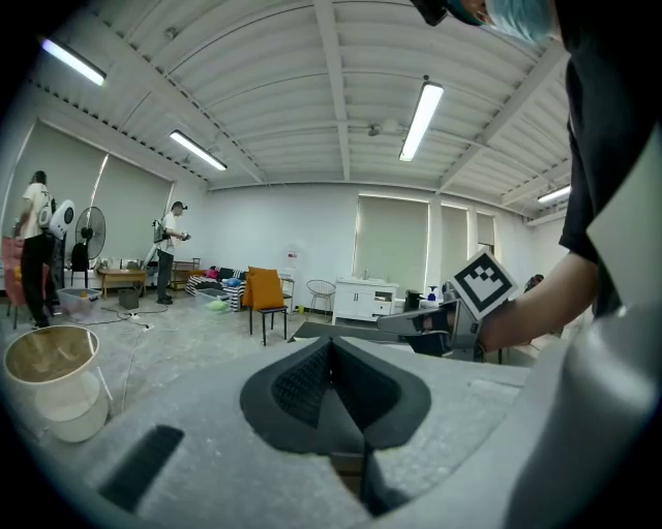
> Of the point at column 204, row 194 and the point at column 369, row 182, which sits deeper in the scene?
The point at column 204, row 194.
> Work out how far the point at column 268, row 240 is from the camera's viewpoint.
3.34 m.
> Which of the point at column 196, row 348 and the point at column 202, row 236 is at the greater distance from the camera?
The point at column 202, row 236.
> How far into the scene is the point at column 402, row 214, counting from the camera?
3.10 m.
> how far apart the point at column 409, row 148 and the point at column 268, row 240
3.12 m.
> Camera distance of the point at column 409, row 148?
1.66 m.
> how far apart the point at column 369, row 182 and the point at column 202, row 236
4.53 m.
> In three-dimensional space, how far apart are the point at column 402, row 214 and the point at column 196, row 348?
4.02 m.
